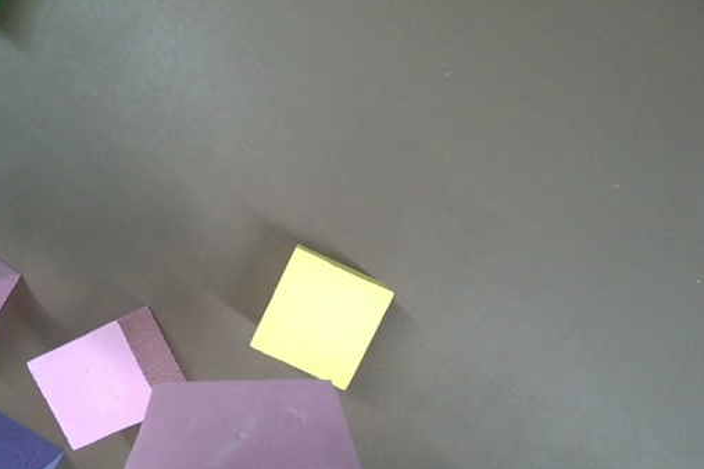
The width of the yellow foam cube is 5.9 cm.
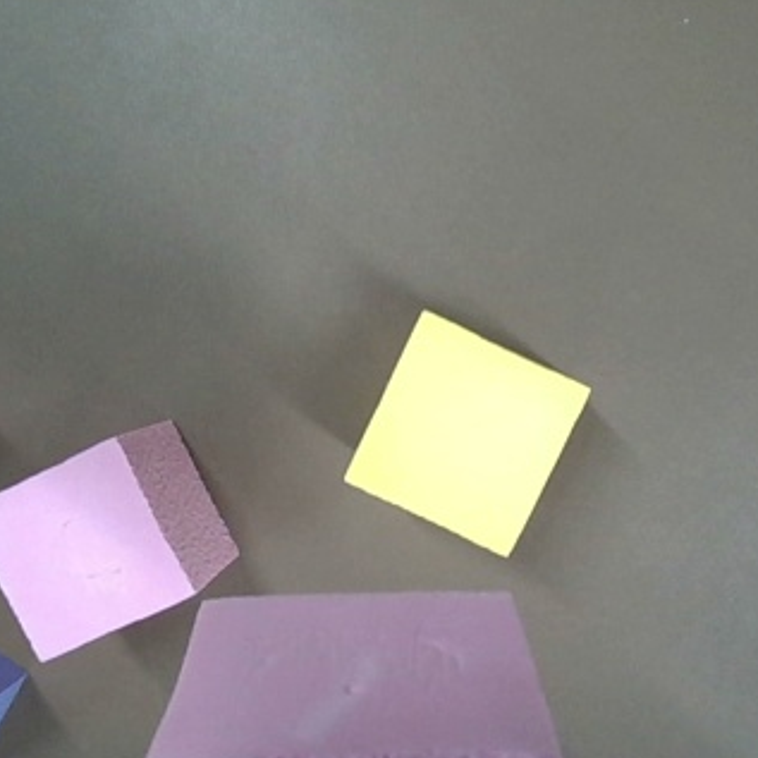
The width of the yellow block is 6.0 cm.
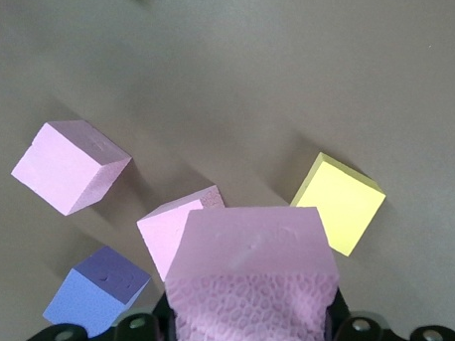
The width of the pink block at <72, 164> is 8.2 cm.
